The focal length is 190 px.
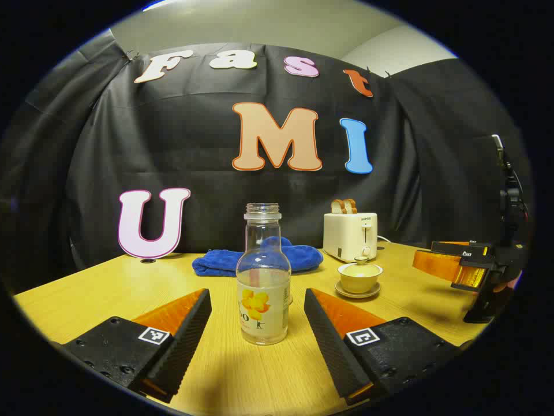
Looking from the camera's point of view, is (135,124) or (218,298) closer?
(218,298)

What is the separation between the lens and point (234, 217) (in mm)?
633

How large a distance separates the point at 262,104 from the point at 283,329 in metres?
0.79

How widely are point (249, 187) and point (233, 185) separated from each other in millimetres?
56

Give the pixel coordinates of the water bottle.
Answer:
[263,277]

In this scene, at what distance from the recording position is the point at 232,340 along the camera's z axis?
17.1cm

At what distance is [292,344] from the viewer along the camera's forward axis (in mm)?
167

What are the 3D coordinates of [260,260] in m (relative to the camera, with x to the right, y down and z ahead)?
(-0.015, 0.058, 0.173)

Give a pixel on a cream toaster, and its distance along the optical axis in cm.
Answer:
(350, 236), 48.4 cm

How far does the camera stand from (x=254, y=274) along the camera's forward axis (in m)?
0.17

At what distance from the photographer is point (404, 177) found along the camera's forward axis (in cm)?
75.6

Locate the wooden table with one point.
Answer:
(81, 294)

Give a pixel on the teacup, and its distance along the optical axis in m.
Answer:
[359,277], 0.258 m

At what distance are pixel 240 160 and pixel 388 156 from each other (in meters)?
0.69

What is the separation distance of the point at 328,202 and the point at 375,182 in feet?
0.87

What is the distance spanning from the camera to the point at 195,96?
57.8 centimetres

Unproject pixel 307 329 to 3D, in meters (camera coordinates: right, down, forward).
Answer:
(0.048, 0.187, 0.201)

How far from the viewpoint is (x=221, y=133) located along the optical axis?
1.979ft

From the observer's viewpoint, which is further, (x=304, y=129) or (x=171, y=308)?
(x=304, y=129)

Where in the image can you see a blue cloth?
(233,258)

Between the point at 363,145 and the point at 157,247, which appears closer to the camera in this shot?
the point at 157,247

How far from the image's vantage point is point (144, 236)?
21.48 inches
